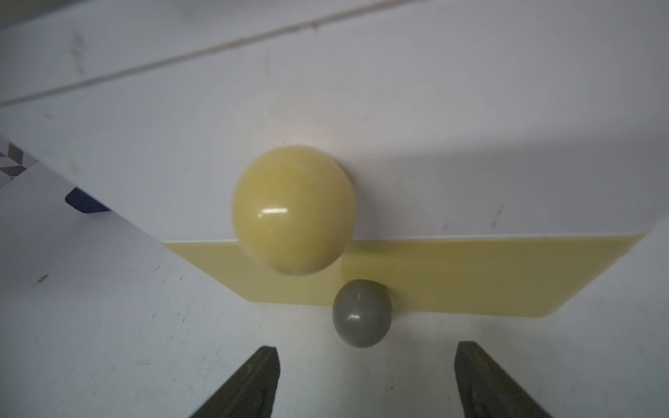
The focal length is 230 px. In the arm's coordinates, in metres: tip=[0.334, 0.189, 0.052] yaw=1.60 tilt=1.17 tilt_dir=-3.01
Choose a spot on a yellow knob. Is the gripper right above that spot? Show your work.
Yellow knob: at (293, 199)
Where the gripper would land: (378, 371)
Error right in the image ≈ -0.003 m
Error up in the image ≈ 0.014 m
Image right, in the arm's axes = (cos(yaw), sin(yaw)) = (cos(1.60), sin(1.60)) = (-0.029, 1.000)
Image up, in the arm's axes = (-sin(yaw), cos(yaw)) = (-1.000, -0.029)
Move = error right × image right + error up × image up = -0.003 × (-0.029, 1.000) + 0.014 × (-1.000, -0.029) = (-0.014, -0.003) m
New position = tip + move = (0.334, 0.189) + (-0.014, -0.003) = (0.320, 0.186) m
Distance to move = √((-0.014)² + (-0.003)²) = 0.014 m
Lined up (within 0.02 m)? 0.014 < 0.02, so yes
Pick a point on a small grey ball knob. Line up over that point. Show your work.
Small grey ball knob: at (361, 307)
Where the gripper would land: (378, 371)
Error right in the image ≈ -0.001 m
Error up in the image ≈ 0.016 m
Image right, in the arm's axes = (cos(yaw), sin(yaw)) = (cos(1.60), sin(1.60)) = (-0.029, 1.000)
Image up, in the arm's axes = (-sin(yaw), cos(yaw)) = (-1.000, -0.029)
Move = error right × image right + error up × image up = -0.001 × (-0.029, 1.000) + 0.016 × (-1.000, -0.029) = (-0.016, -0.001) m
New position = tip + move = (0.334, 0.189) + (-0.016, -0.001) = (0.318, 0.188) m
Distance to move = √((-0.016)² + (-0.001)²) = 0.016 m
Lined up before moving (within 0.02 m)? 0.016 < 0.02, so yes
